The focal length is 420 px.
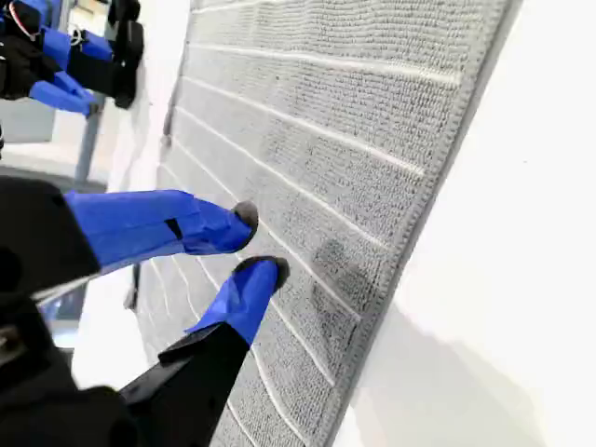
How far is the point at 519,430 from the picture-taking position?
0.326ft

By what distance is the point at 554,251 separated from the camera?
0.097m

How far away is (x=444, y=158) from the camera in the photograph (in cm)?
12.5

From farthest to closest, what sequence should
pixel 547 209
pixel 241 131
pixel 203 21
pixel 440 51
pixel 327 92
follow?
1. pixel 203 21
2. pixel 241 131
3. pixel 327 92
4. pixel 440 51
5. pixel 547 209

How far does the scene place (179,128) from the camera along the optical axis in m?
0.365

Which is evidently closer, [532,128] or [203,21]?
[532,128]

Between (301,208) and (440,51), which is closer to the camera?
(440,51)

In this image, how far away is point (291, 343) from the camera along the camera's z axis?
180 millimetres

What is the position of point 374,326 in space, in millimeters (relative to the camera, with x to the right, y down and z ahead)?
(24, 34, 140)

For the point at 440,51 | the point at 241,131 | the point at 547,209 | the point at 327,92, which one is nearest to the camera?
the point at 547,209

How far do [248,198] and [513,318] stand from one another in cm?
15.6

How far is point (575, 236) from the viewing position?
3.70 inches

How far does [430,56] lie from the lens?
13.3cm

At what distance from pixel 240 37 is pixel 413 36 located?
0.158 meters

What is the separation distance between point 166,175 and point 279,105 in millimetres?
201

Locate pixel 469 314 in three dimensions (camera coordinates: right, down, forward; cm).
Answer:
(4.5, 2.4, 11.3)

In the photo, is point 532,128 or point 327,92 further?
point 327,92

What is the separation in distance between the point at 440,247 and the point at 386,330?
33 mm

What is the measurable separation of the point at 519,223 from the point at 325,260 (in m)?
0.077

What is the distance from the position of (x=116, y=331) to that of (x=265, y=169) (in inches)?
14.28

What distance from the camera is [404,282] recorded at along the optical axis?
13.2cm

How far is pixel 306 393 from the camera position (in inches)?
6.58

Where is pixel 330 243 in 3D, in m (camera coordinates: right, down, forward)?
(0.011, 0.008, 0.165)
